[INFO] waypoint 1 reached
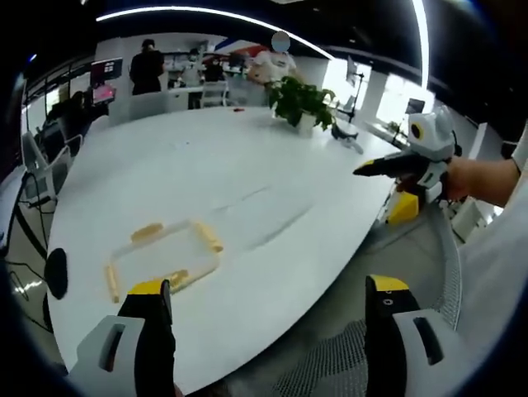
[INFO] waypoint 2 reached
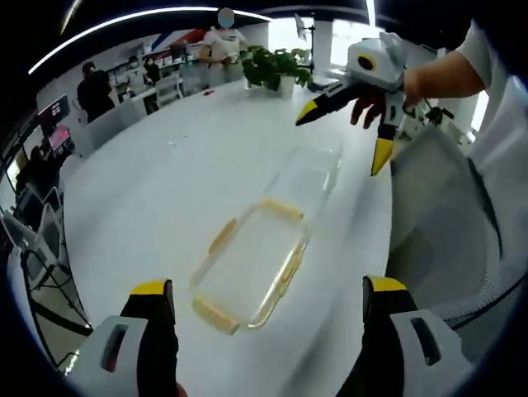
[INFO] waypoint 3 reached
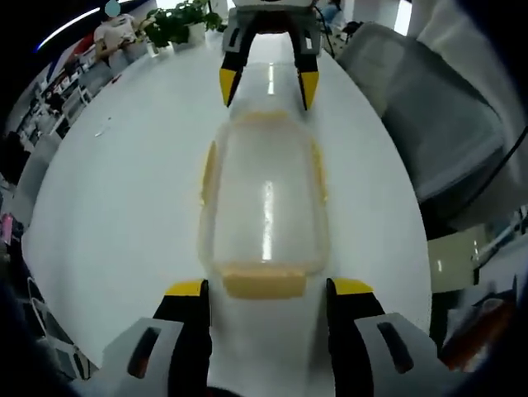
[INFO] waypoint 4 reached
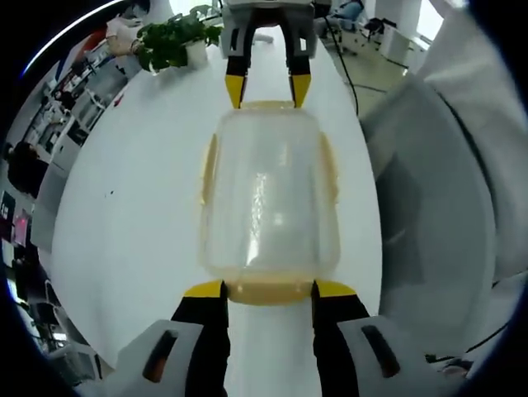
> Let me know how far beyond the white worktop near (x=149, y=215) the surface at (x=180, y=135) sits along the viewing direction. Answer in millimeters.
69
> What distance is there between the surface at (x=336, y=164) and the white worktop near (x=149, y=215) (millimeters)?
363
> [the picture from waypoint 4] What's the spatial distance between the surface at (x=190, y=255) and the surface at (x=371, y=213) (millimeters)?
298
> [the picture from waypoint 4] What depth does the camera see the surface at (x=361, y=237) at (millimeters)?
236
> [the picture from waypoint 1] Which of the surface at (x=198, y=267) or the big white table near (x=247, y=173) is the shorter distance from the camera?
surface at (x=198, y=267)
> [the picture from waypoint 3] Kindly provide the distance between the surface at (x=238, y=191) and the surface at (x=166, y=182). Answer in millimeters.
88
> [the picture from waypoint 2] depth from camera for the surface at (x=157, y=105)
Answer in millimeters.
2075
